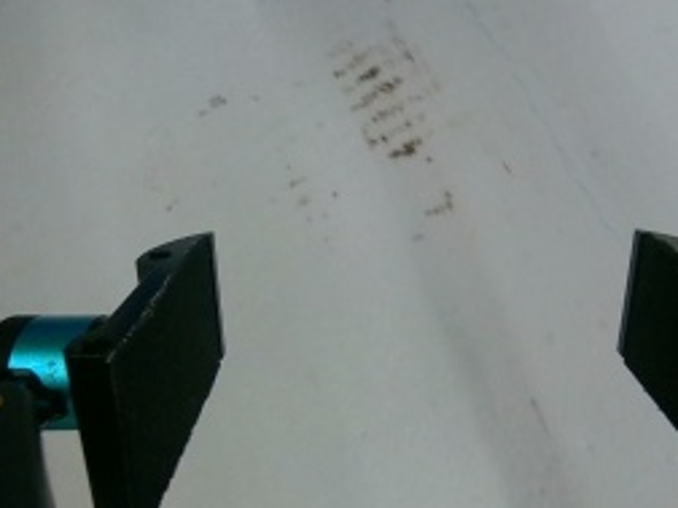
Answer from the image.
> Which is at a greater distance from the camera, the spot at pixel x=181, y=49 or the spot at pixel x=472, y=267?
The spot at pixel x=181, y=49
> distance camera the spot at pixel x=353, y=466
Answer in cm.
24.4 centimeters
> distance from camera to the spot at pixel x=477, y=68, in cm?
27.8 centimeters
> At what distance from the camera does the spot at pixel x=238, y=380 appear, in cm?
26.4 centimeters
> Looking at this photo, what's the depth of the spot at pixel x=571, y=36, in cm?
27.3 centimeters
